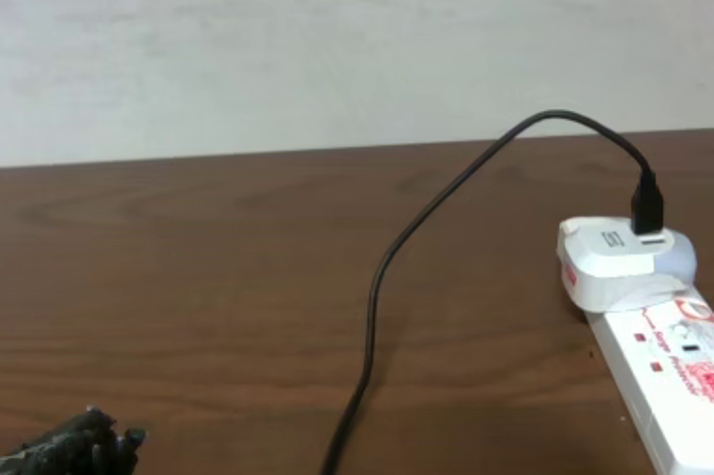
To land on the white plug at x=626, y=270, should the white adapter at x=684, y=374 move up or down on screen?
up

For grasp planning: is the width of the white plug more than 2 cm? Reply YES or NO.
YES

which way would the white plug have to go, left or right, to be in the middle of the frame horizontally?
left

